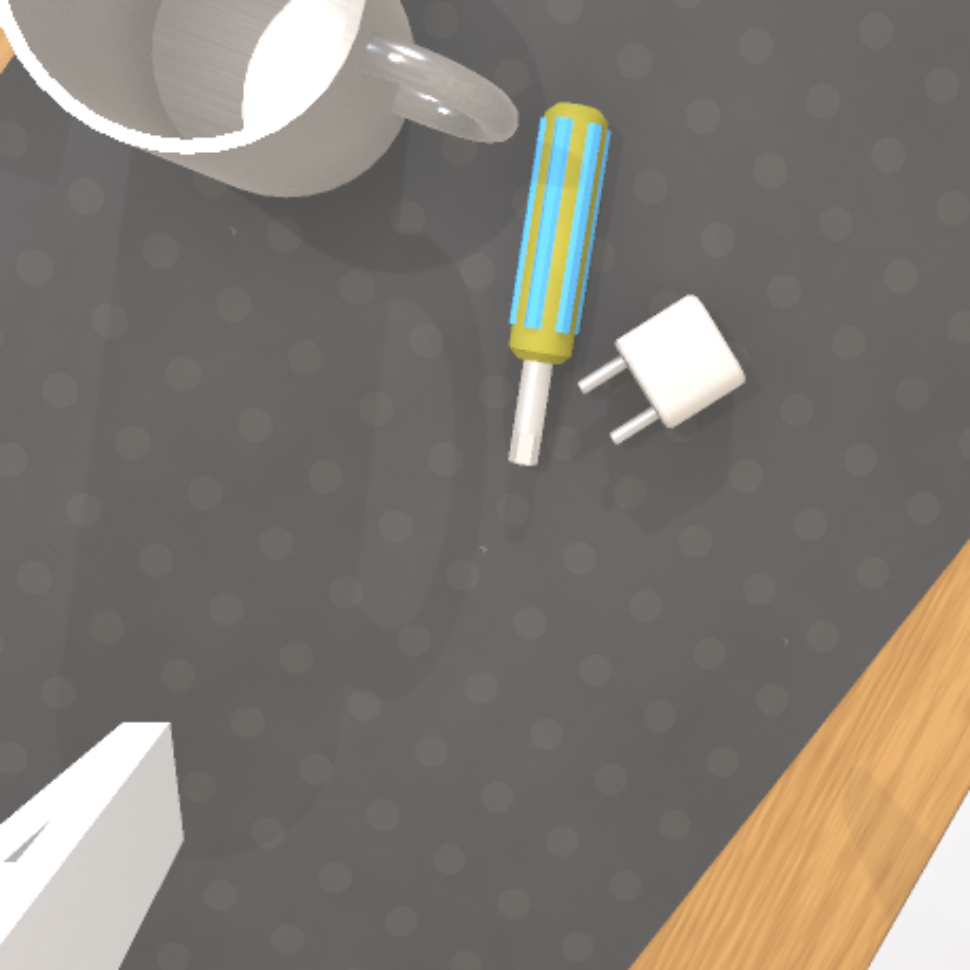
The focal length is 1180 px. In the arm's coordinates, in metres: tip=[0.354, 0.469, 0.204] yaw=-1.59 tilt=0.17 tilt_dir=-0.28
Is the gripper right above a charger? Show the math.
Charger: at (672, 365)
Where the gripper would land: (580, 437)
Error right in the image ≈ 0.028 m
Error up in the image ≈ 0.025 m
Image right, in the arm's axes = (cos(yaw), sin(yaw)) = (cos(-1.59), sin(-1.59)) = (-0.019, -1.000)
Image up, in the arm's axes = (-sin(yaw), cos(yaw)) = (1.000, -0.019)
Move = error right × image right + error up × image up = 0.028 × (-0.019, -1.000) + 0.025 × (1.000, -0.019) = (0.024, -0.028) m
Goal = tip + move = (0.354, 0.469) + (0.024, -0.028) = (0.378, 0.441) m
Length of the move = √(0.024² + (-0.028)²) = 0.037 m
Lined up (within 0.02 m)? 0.037 ≥ 0.02, so no
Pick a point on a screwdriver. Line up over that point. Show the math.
Screwdriver: at (553, 259)
Where the gripper would land: (580, 437)
Error right in the image ≈ -0.009 m
Error up in the image ≈ 0.057 m
Image right, in the arm's axes = (cos(yaw), sin(yaw)) = (cos(-1.59), sin(-1.59)) = (-0.019, -1.000)
Image up, in the arm's axes = (-sin(yaw), cos(yaw)) = (1.000, -0.019)
Move = error right × image right + error up × image up = -0.009 × (-0.019, -1.000) + 0.057 × (1.000, -0.019) = (0.057, 0.008) m
Goal = tip + move = (0.354, 0.469) + (0.057, 0.008) = (0.411, 0.477) m
Length of the move = √(0.057² + 0.008²) = 0.058 m
Lined up before the move (within 0.02 m)? 0.058 ≥ 0.02, so no
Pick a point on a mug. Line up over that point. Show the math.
Mug: at (238, 60)
Where the gripper would land: (580, 437)
Error right in the image ≈ -0.103 m
Error up in the image ≈ 0.116 m
Image right, in the arm's axes = (cos(yaw), sin(yaw)) = (cos(-1.59), sin(-1.59)) = (-0.019, -1.000)
Image up, in the arm's axes = (-sin(yaw), cos(yaw)) = (1.000, -0.019)
Move = error right × image right + error up × image up = -0.103 × (-0.019, -1.000) + 0.116 × (1.000, -0.019) = (0.118, 0.101) m
Goal = tip + move = (0.354, 0.469) + (0.118, 0.101) = (0.472, 0.570) m
Length of the move = √(0.118² + 0.101²) = 0.155 m
Lined up before the move (within 0.02 m)? 0.155 ≥ 0.02, so no
